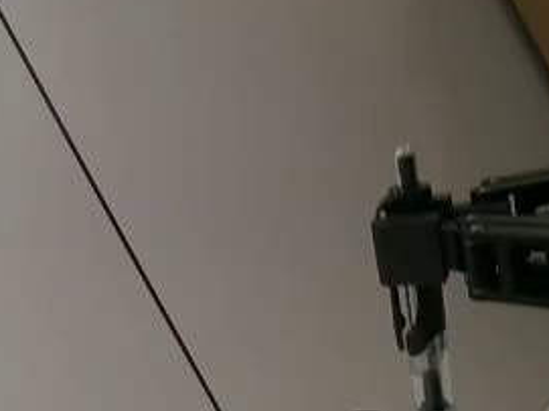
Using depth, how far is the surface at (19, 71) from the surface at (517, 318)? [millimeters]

530mm

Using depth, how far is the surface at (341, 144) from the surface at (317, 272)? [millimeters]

126mm

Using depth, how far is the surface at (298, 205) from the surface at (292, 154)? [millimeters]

45mm

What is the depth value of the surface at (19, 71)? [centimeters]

55.3cm

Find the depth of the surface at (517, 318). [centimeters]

81.3cm

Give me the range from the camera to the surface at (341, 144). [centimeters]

73.1cm

